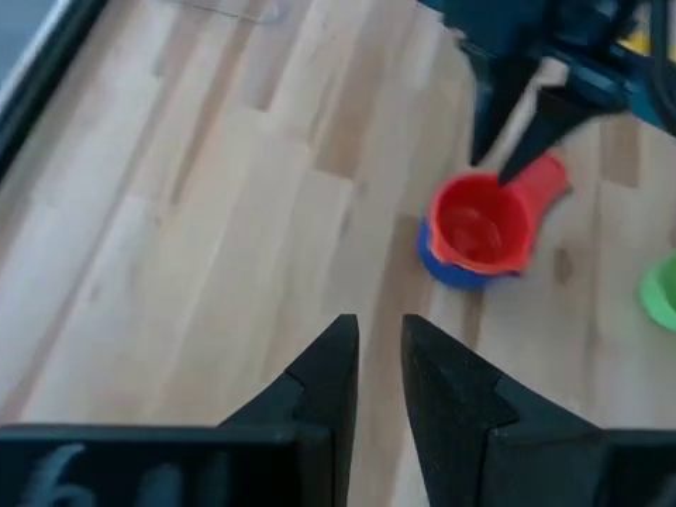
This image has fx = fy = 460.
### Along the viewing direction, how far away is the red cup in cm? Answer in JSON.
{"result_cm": 37.6}

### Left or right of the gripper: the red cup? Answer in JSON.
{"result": "right"}

